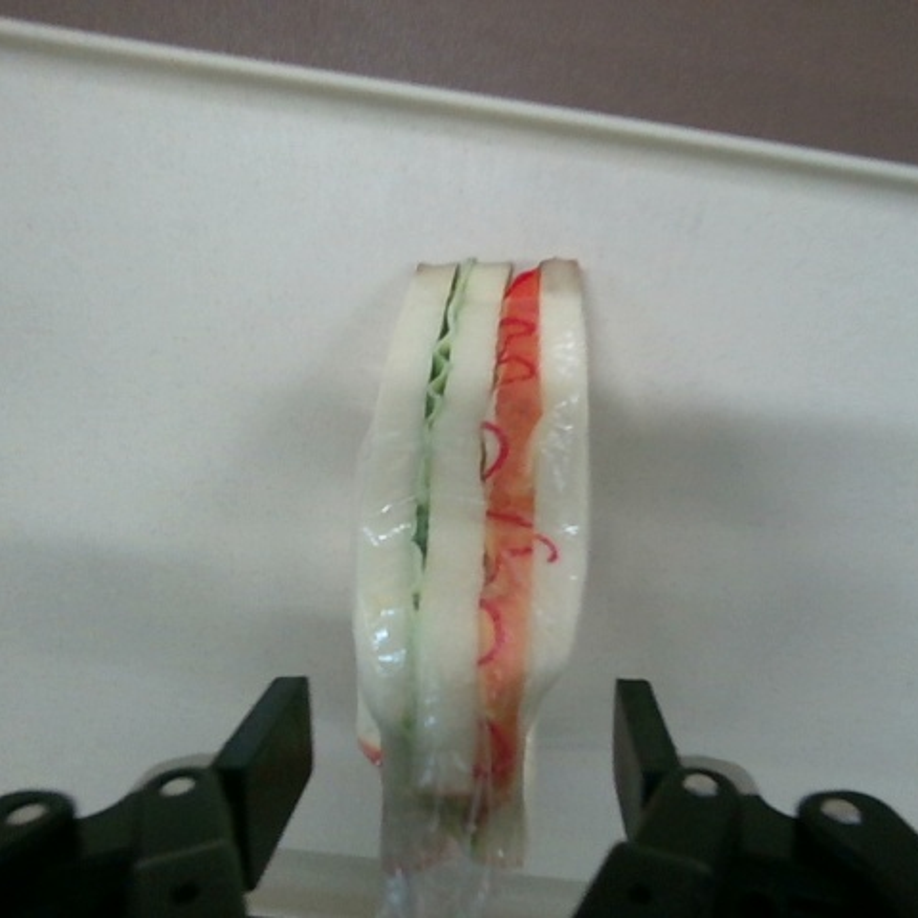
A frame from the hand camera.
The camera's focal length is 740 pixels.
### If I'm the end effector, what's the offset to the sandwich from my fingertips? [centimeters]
0.2 cm to the right / 3.7 cm up / 1.0 cm back

